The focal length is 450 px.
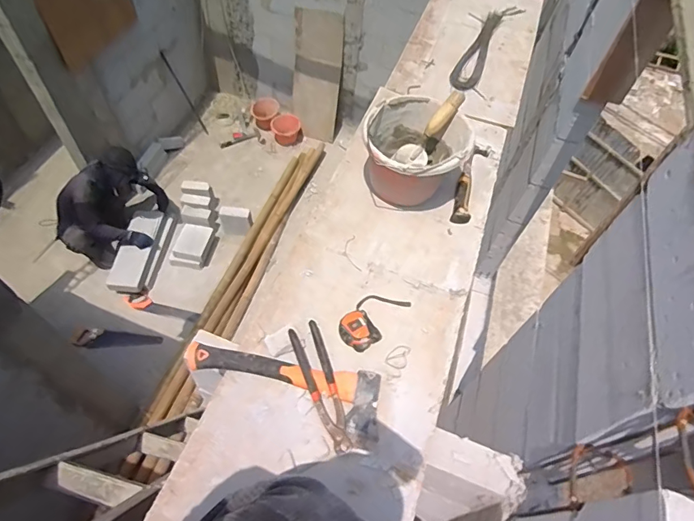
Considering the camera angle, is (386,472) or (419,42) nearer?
(386,472)

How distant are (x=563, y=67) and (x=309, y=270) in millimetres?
1396

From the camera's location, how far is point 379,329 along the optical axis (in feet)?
2.903

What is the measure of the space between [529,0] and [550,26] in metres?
0.857

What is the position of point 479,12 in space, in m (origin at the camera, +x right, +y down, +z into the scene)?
(0.465, -0.876, 1.619)

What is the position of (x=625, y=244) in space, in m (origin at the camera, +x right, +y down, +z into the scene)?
(0.460, -0.026, 0.772)

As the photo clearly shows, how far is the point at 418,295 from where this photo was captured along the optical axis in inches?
37.05

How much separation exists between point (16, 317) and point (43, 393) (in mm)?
352

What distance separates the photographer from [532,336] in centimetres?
108.0

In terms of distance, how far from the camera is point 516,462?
2.918ft

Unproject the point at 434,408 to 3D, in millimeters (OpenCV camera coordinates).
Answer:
(153, 262, 808)

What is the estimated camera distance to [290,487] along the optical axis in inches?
17.63

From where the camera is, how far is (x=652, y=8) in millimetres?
1113

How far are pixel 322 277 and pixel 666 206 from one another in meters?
0.584

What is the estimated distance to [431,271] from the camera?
0.976 meters

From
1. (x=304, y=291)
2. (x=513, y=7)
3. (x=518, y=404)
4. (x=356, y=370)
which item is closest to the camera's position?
(x=356, y=370)

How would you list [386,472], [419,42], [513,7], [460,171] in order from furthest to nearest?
[513,7], [419,42], [460,171], [386,472]

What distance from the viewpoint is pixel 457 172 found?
1.127 metres

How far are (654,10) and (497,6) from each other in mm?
668

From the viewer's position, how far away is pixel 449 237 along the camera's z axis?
1034mm

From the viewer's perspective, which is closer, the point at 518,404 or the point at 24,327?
the point at 518,404

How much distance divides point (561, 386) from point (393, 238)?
0.435 m

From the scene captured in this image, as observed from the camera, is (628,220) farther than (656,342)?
Yes
